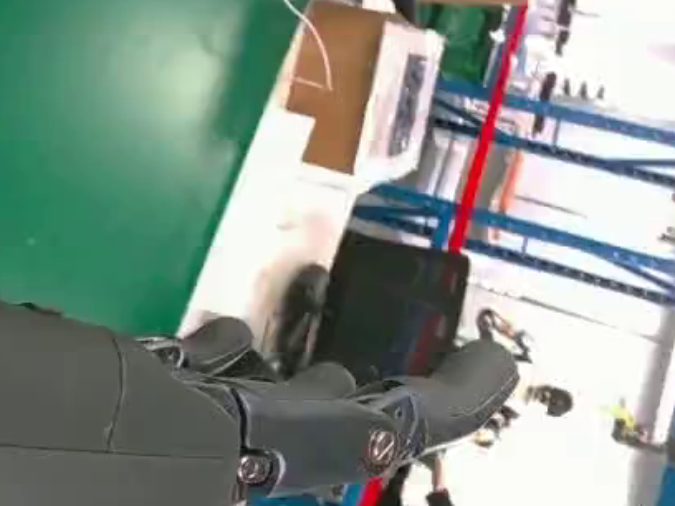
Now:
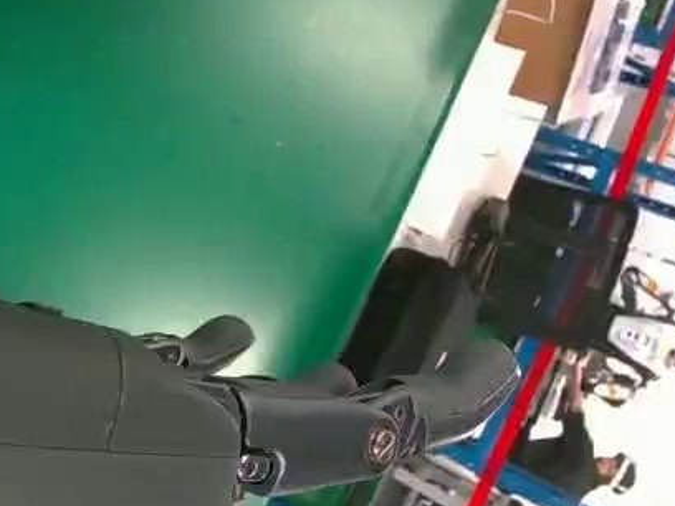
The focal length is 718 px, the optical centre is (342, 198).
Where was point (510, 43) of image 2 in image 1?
[299, 110]
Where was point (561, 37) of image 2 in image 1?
[348, 103]
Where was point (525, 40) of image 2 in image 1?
[313, 107]
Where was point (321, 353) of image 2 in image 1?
hidden
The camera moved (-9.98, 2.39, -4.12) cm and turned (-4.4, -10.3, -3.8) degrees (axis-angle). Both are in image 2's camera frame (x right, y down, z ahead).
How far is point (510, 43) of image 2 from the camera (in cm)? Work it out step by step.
In image 1: (299, 110)
Lens distortion: small
Without the rotation = (299, 110) rotated by (4.4, 10.3, 3.8) degrees = (437, 54)
Disparity in x = 437 - 510 = -73 px
Pixels from centre = 437 - 342 = 95 px
Depth = (focal length × move right - pixels from centre × move ahead) / disparity = (718 × (-9.98) - 95 × (-4.12)) / (-73) = (-7165.64 - (-391.4)) / (-73) = -6774.24 / (-73) = 92.8 cm
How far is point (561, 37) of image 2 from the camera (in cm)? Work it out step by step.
In image 1: (348, 103)
Lens distortion: small
Without the rotation = (348, 103) rotated by (4.4, 10.3, 3.8) degrees = (488, 49)
Disparity in x = 488 - 561 = -73 px
Pixels from centre = 488 - 342 = 146 px
Depth = (focal length × move right - pixels from centre × move ahead) / disparity = (718 × (-9.98) - 146 × (-4.12)) / (-73) = (-7165.64 - (-601.52)) / (-73) = -6564.12 / (-73) = 89.9 cm
